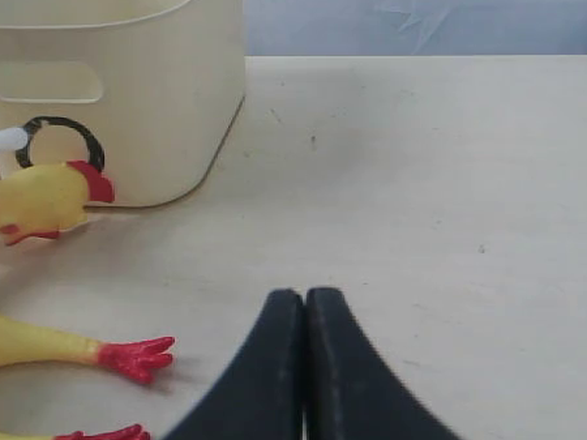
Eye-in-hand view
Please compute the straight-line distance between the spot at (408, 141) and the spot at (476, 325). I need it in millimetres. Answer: 204 mm
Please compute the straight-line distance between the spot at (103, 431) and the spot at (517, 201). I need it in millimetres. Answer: 298 mm
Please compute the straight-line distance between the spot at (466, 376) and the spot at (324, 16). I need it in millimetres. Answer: 564 mm
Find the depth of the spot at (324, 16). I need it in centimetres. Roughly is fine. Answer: 78 cm
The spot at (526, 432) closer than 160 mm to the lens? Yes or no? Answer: no
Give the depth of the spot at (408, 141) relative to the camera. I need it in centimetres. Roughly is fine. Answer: 52 cm
